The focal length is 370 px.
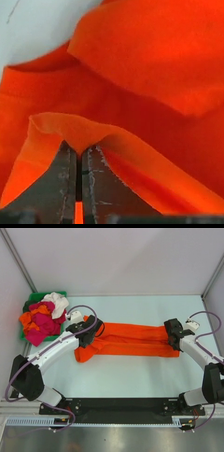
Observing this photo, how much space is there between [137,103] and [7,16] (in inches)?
4.77

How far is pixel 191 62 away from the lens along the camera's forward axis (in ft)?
0.884

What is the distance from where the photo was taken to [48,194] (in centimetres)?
9.0

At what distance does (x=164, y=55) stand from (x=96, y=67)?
50mm

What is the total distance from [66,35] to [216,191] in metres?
0.171

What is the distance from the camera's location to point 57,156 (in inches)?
4.85

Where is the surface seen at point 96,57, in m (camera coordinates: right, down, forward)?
(-0.011, -0.039, 0.260)

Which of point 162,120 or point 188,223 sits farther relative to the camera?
point 162,120

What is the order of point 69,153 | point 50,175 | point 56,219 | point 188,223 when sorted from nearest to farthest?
1. point 188,223
2. point 56,219
3. point 50,175
4. point 69,153

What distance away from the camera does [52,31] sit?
282 mm

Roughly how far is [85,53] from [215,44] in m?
0.097

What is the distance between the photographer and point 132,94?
0.272 m

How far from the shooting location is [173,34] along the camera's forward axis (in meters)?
0.270

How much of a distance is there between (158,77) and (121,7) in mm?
56

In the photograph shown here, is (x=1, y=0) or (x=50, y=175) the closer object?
(x=50, y=175)

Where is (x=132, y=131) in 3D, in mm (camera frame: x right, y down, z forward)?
(16, 15, 286)

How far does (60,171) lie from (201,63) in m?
0.188

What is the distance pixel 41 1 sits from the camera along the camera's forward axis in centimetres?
28.0

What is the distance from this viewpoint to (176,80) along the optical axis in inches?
10.50

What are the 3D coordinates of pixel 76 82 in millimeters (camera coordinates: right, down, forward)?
(-27, -22, 272)

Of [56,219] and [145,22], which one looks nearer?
[56,219]

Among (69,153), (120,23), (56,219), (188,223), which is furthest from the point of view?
(120,23)

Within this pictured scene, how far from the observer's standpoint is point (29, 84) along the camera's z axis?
0.265 m
